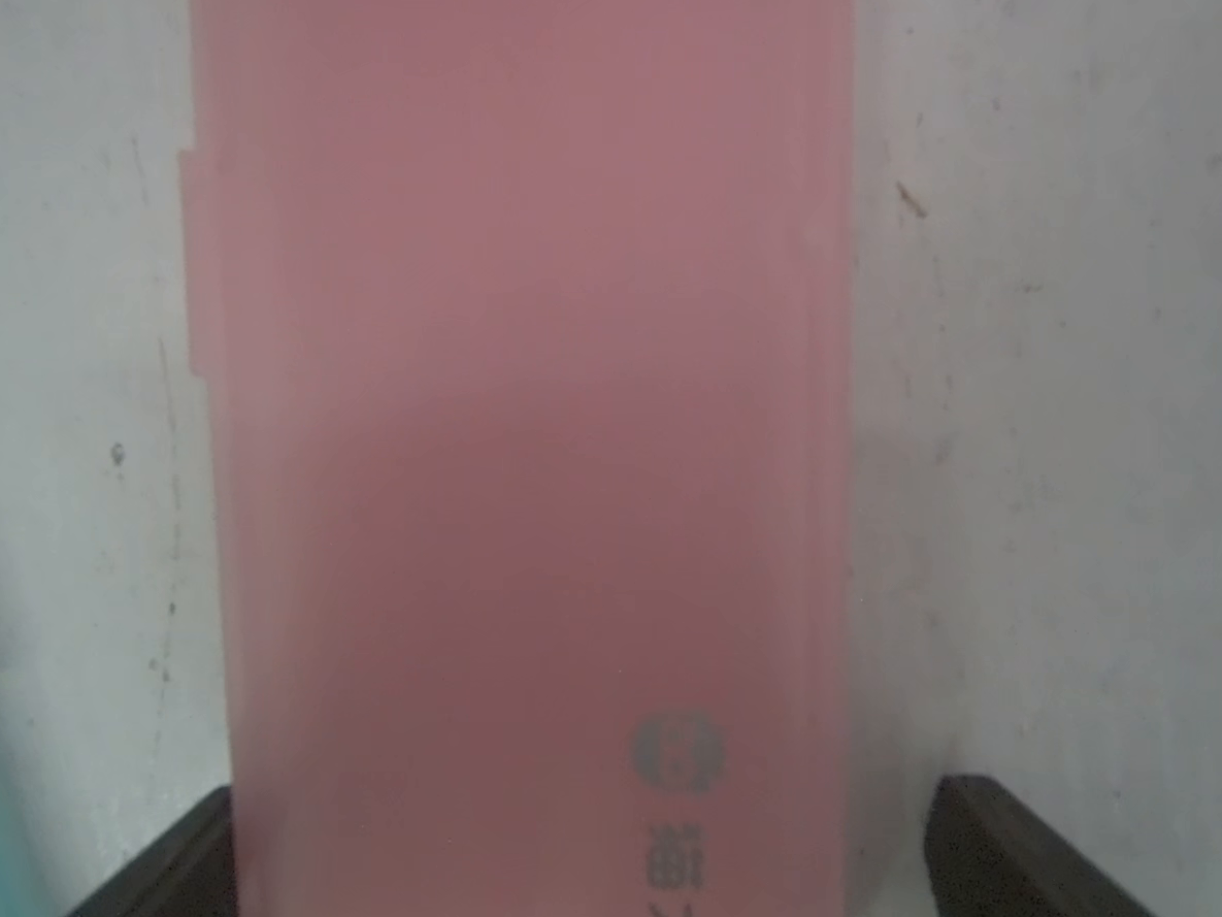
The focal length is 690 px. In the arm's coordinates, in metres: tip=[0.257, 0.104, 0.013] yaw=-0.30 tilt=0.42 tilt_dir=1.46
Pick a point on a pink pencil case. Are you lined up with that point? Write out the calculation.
Pink pencil case: at (521, 301)
Spot straight below the gripper: (566, 793)
Error right in the picture ≈ -0.006 m
Error up in the picture ≈ 0.063 m
Picture right, in the arm's axes = (cos(yaw), sin(yaw)) = (cos(-0.30), sin(-0.30)) = (0.955, -0.296)
Picture up, in the arm's axes = (-sin(yaw), cos(yaw)) = (0.296, 0.955)
Move = error right × picture right + error up × picture up = -0.006 × (0.955, -0.296) + 0.063 × (0.296, 0.955) = (0.013, 0.062) m
Target = tip + move = (0.257, 0.104) + (0.013, 0.062) = (0.270, 0.166) m
Distance to move = √(0.013² + 0.062²) = 0.063 m
Lined up (within 0.02 m)? 0.063 ≥ 0.02, so no
